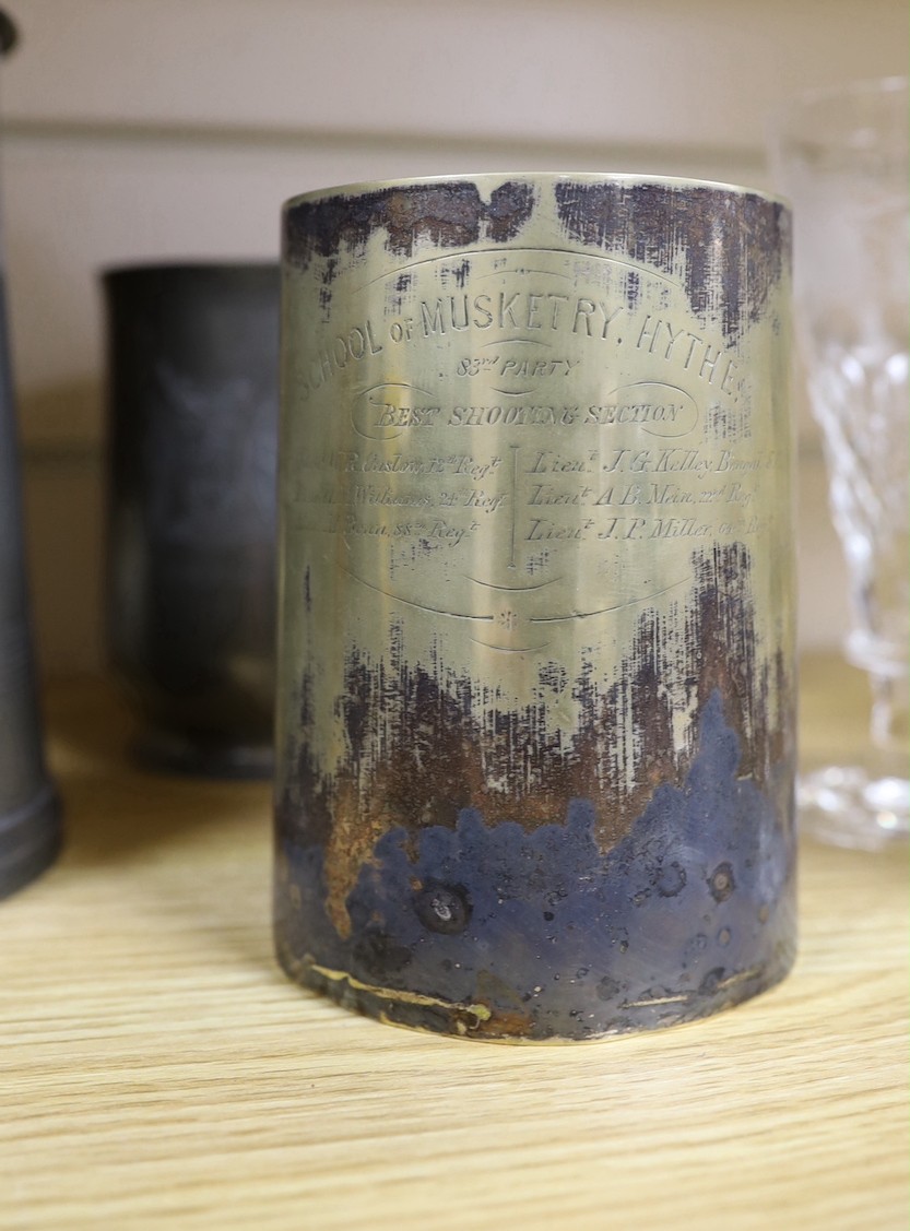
estimated width of the tarnished silver plated mug near (534, 600):
8.5 cm
the tarnished silver plated mug near (534, 600) longest visible dimension:
14.5 cm
